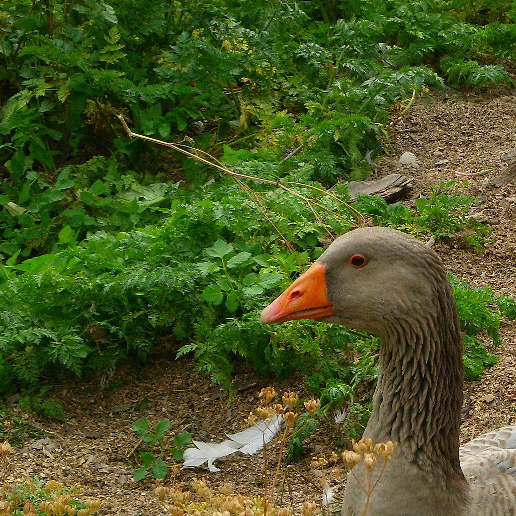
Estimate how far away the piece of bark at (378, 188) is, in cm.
326.0
